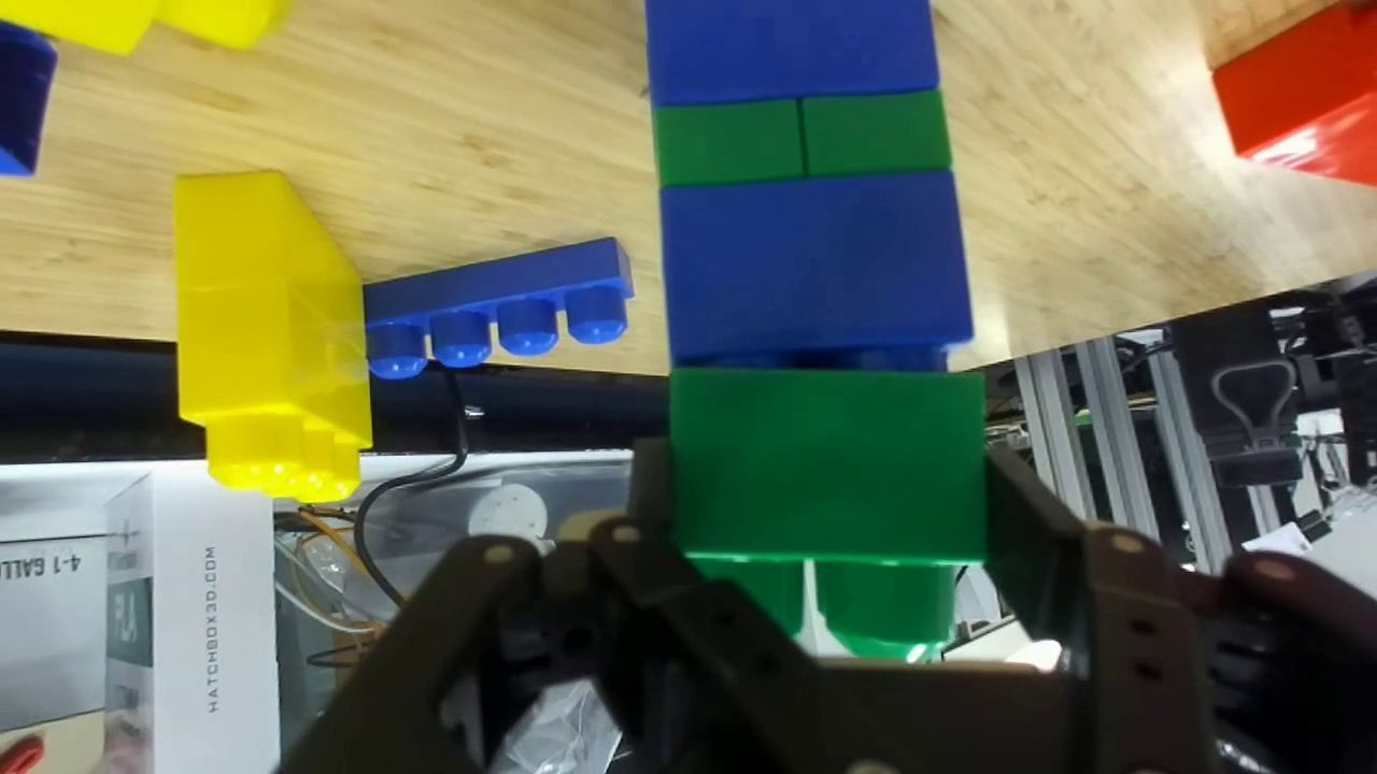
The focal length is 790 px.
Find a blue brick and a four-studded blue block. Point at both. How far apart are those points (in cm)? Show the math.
Blue brick: pixel (738, 49), depth ~ 17.8 cm
Four-studded blue block: pixel (814, 264), depth ~ 17.0 cm
Gap across the image ~ 5.2 cm
Depth gap = 17.8 - 17.0 = 0.8 cm
Straight-line distance = sqrt(gap across the image**2 + depth gap**2) = sqrt(5.2**2 + 0.8**2) = 5.3 cm
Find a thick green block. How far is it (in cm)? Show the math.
Position in the image: (824, 458)
Edge pixels: (671, 464), (983, 469)
Size in pixels = sqrt((983 - 671)**2 + (469 - 464)**2) = 312 px
Actual size ~ 6.0 cm
Depth = focal length * actual size / size in pixels = 790 * 6.0 / 312 = 15.2 cm
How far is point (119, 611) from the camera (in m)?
0.577
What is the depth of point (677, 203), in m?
0.174
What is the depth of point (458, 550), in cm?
11.4
